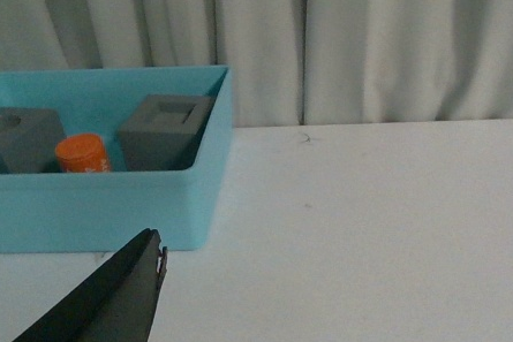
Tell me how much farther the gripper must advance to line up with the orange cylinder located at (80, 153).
Approx. 30.8 cm.

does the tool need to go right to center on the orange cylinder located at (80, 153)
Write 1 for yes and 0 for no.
0

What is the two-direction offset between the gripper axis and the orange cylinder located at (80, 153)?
Left: 22.4 cm; down: 18.0 cm.

